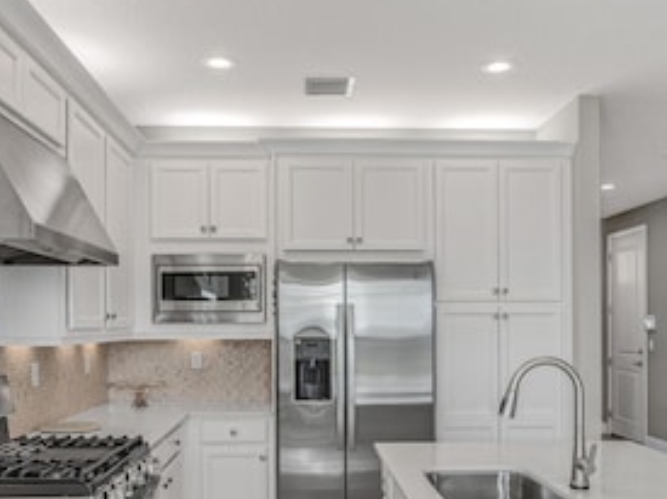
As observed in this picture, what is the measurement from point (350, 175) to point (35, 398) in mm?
2160

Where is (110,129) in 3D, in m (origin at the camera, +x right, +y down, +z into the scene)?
(-1.18, -0.61, 3.81)

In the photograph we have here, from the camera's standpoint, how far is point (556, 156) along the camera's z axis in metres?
4.31

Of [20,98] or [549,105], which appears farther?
[549,105]

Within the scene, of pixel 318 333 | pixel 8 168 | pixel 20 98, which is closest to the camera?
pixel 8 168

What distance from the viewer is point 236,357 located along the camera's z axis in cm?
461

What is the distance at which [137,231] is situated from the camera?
4337mm

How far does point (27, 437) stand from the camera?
9.61 ft

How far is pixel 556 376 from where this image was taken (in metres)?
4.13

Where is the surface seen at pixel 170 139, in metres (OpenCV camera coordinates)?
(-1.06, -0.70, 4.70)

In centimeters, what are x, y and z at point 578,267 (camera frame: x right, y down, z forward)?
(146, 13, 419)

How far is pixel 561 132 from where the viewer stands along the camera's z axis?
4393mm

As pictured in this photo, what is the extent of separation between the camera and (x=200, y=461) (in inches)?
160

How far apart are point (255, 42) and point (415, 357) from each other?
1.89 meters

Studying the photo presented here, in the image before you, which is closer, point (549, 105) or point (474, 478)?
point (474, 478)

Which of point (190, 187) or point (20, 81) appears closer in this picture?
point (20, 81)

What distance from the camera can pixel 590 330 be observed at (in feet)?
13.5

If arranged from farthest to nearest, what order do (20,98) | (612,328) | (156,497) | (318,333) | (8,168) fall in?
(612,328) > (318,333) > (156,497) > (20,98) > (8,168)

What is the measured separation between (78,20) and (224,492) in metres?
2.63

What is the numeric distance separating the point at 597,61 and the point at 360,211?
5.00ft

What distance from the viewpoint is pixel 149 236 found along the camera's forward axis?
4.33 metres

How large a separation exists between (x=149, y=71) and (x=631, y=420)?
6.88 metres

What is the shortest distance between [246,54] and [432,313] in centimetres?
173
